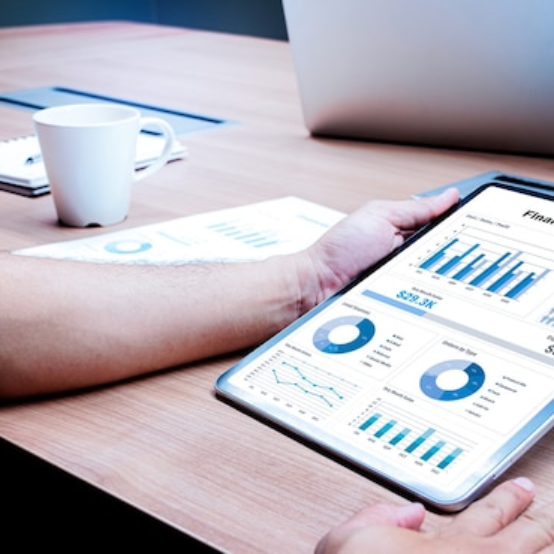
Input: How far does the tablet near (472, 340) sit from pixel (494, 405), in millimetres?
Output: It comes to 56 mm.
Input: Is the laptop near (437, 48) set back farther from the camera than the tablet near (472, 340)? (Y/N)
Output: Y.
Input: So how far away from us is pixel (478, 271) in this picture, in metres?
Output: Estimated at 0.916 m.
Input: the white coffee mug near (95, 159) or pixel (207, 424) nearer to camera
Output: Pixel (207, 424), I think.
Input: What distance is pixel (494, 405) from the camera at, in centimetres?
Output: That's 82.2 cm.
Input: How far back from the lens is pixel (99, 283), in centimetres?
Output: It's about 91.6 cm away.
